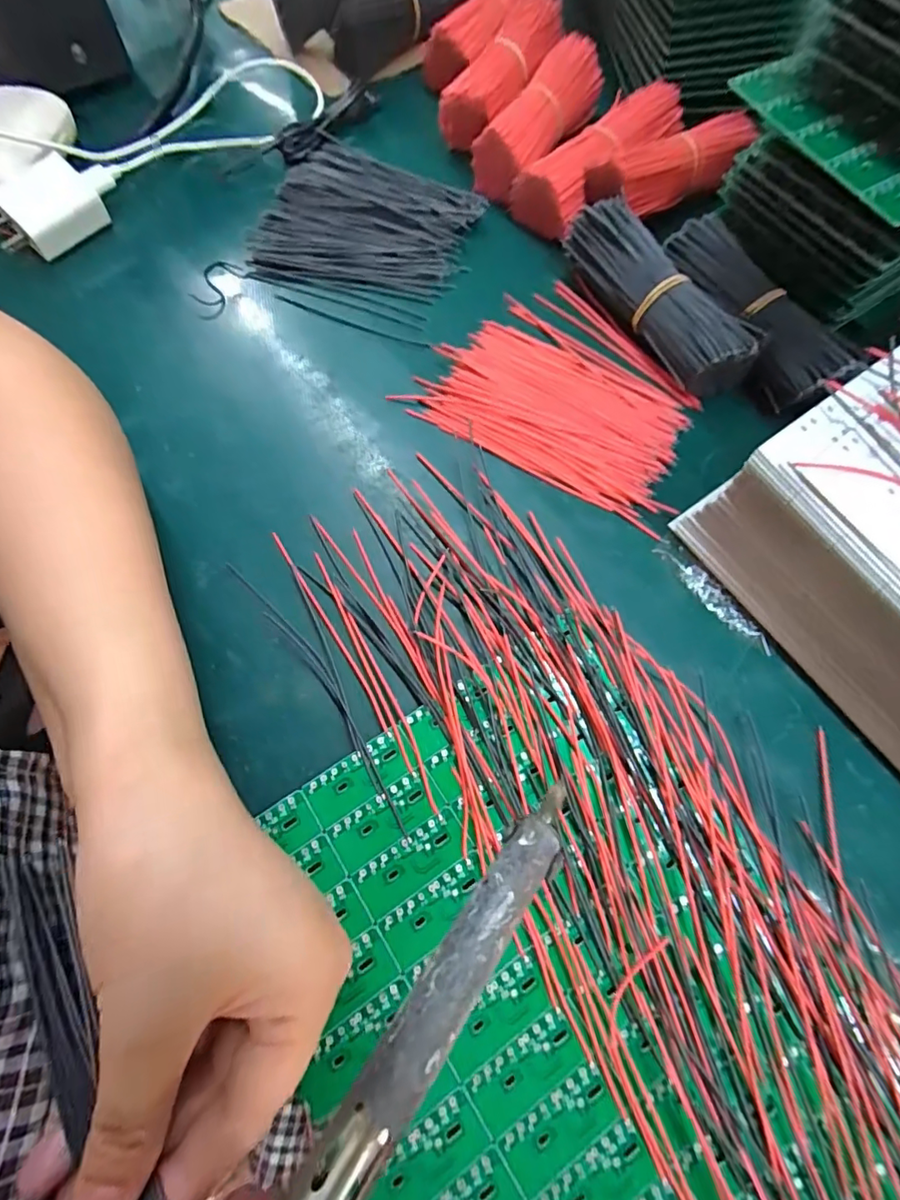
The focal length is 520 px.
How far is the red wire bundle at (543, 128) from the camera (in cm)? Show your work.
Edge pixels: (596, 49), (477, 191)
Actual size ≈ 12.1 cm
Size in pixels = sqrt((596 - 477)^2 + (191 - 49)^2) = 185 px
Depth = focal length * actual size / size in pixels = 520 * 12.1 / 185 = 34.0 cm
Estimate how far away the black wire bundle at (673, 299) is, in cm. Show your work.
Edge pixels: (574, 217), (740, 381)
Actual size ≈ 13.0 cm
Size in pixels = sqrt((740 - 574)^2 + (381 - 217)^2) = 233 px
Depth = focal length * actual size / size in pixels = 520 * 13.0 / 233 = 29.0 cm
